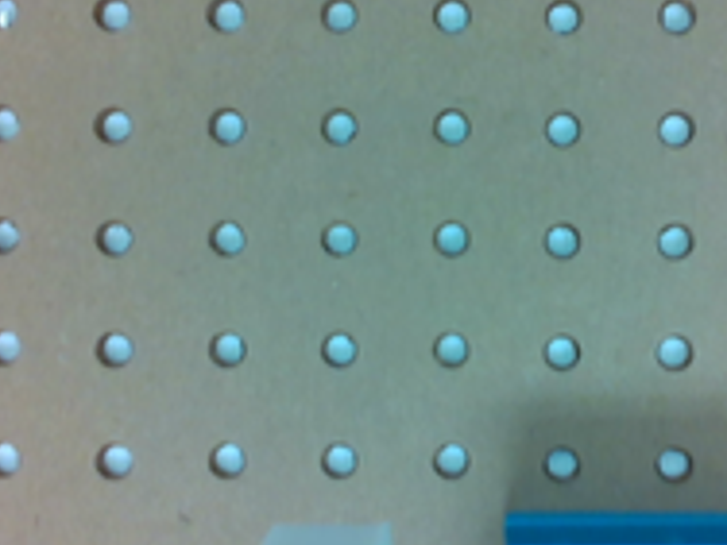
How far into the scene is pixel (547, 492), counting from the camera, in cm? 26.1 cm
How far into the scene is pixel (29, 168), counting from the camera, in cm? 26.8 cm
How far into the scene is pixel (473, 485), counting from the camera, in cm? 26.2 cm
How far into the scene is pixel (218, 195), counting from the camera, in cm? 26.5 cm
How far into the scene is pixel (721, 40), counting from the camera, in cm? 25.5 cm
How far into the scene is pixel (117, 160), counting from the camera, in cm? 26.6 cm
